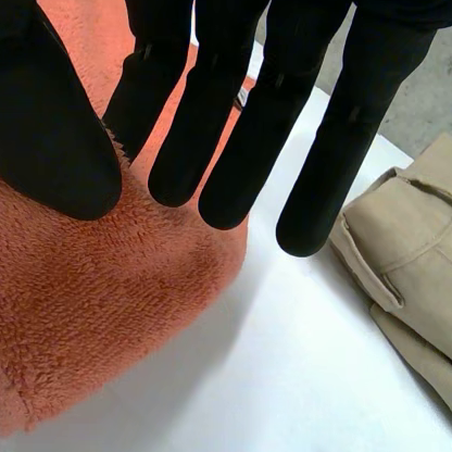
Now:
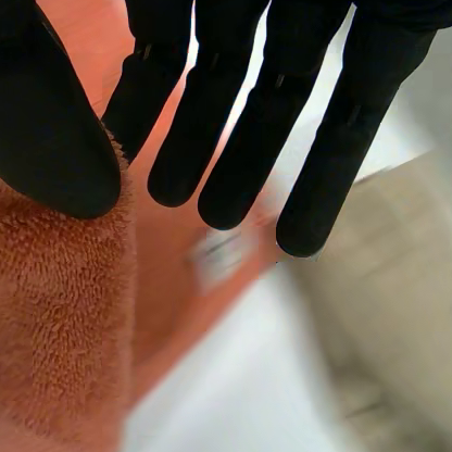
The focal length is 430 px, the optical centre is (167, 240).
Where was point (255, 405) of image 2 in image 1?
out of view
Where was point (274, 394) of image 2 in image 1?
[421, 443]
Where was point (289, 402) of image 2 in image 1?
[442, 449]
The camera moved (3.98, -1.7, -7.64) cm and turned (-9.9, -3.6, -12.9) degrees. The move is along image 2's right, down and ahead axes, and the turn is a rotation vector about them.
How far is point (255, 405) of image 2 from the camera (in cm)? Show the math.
Same point in image 1: out of view, so can't triangulate
Depth by eye ~ 27.1 cm
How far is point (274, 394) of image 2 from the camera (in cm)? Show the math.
Same point in image 1: (421, 443)
Lens distortion: small
Corrected for the turn = (421, 443) rotated by (9.9, 3.6, 12.9) degrees = (396, 415)
Shift in x = 396 - 274 = 122 px
Pixels from centre = 396 - 167 = 229 px
Depth = (focal length * move right - pixels from centre * move ahead) / shift = (430 * 3.98 - 229 * (-7.64)) / 122 = (1711.4 - (-1749.56)) / 122 = 3460.96 / 122 = 28.4 cm
